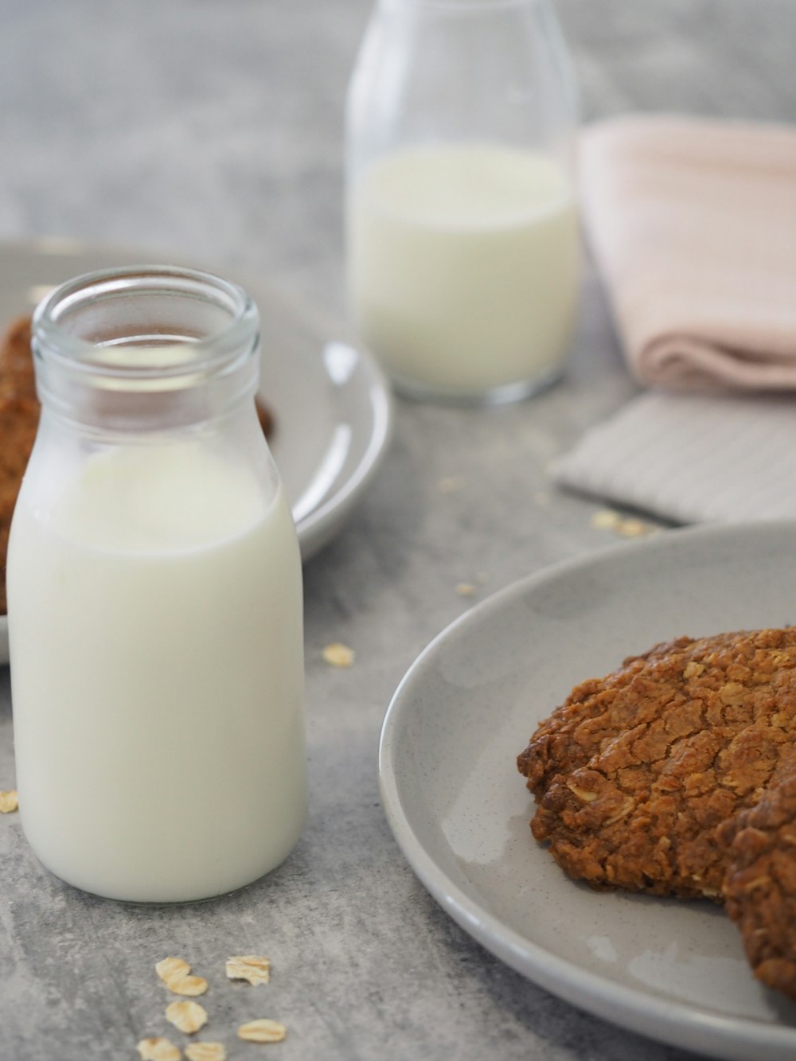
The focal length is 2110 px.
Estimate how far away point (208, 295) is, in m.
0.494
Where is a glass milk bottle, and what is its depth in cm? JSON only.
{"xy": [156, 595], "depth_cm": 47.5}
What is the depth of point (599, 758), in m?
0.509
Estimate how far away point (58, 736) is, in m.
0.495
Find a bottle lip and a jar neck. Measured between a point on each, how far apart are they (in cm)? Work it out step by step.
Bottle lip: pixel (154, 343), depth ≈ 49.8 cm
Jar neck: pixel (146, 348), depth ≈ 49.5 cm
Difference across the image ≈ 0.2 cm
Depth difference = 49.8 - 49.5 = 0.3 cm
Total distance = √(difference across the image² + depth difference²) = √(0.2² + 0.3²) = 0.4 cm
